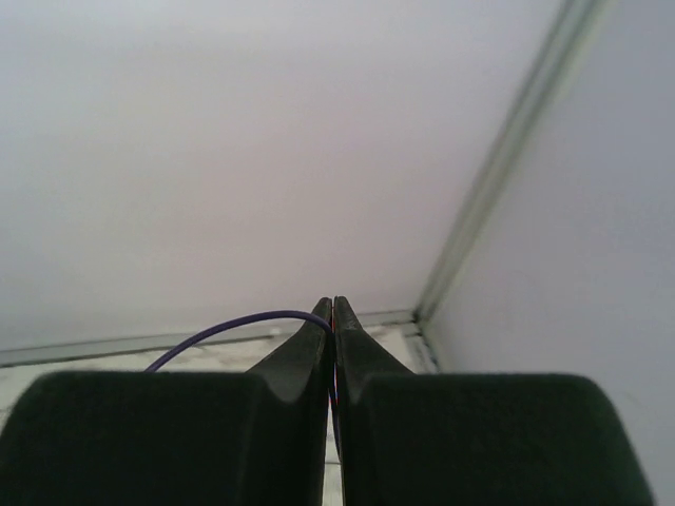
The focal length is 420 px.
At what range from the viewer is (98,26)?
1.180 ft

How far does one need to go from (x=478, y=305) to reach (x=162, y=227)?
49.1 centimetres

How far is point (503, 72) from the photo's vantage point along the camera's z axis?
1.605ft

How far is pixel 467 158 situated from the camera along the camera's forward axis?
580mm

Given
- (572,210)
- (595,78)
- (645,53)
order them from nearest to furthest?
(645,53), (595,78), (572,210)

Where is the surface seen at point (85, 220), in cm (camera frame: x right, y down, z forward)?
(-31.2, -4.2, 50.6)

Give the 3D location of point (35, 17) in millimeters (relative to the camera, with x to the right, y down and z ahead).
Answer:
(-256, -200, 345)

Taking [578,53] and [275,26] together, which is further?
[578,53]

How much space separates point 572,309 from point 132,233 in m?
0.558

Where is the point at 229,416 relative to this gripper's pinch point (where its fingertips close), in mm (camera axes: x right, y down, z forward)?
(-3, -6, -118)

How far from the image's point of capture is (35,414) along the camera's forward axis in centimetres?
3.1

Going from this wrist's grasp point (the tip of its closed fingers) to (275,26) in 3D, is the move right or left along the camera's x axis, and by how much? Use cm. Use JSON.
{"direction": "left", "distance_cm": 5.5}

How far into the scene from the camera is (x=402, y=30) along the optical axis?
0.424m

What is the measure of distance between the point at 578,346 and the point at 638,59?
30.8 centimetres

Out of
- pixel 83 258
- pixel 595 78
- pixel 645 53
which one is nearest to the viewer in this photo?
pixel 645 53

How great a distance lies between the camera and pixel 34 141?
42.0 cm

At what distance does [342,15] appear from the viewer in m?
0.400

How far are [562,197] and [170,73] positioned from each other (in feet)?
1.491

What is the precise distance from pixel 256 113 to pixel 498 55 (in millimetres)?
283

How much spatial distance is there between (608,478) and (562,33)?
0.549 meters

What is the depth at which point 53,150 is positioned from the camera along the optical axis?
43.2 cm

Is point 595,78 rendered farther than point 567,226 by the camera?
No

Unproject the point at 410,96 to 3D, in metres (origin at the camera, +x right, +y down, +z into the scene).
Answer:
(0.083, -0.187, 0.485)

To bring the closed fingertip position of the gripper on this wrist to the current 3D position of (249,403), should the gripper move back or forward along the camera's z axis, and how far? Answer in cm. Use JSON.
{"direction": "back", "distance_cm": 11.7}

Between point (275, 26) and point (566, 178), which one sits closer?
point (275, 26)

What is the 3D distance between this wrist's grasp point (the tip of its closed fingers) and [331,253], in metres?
0.511

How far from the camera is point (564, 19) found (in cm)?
44.7
